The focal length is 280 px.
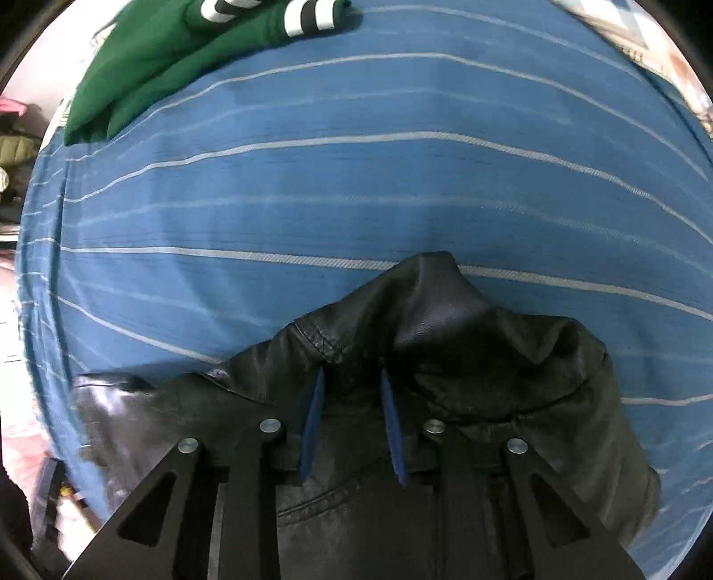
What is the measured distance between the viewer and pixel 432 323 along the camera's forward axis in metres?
0.11

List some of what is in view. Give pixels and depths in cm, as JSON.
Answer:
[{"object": "jacket", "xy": [445, 357], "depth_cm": 10.9}]

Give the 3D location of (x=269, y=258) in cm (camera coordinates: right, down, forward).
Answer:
(-4.4, -2.4, 14.1)

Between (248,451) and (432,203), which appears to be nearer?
(248,451)

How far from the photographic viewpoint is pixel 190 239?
15.0cm

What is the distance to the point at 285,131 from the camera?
131mm

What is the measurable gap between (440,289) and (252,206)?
0.352ft

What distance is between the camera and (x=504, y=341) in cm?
10.1

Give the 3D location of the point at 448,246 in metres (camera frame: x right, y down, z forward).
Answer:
(0.047, -0.027, 0.126)

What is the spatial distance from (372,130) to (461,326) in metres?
0.10

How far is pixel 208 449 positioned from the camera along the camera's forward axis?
6.7 cm

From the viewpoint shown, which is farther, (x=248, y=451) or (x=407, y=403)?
(x=407, y=403)

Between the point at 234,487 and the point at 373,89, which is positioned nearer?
the point at 234,487

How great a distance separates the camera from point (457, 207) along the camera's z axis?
124mm

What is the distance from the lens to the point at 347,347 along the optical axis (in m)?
0.11

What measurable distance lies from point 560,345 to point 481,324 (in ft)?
0.15

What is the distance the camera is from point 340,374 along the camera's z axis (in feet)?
0.37

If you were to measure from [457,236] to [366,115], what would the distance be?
8.0 cm
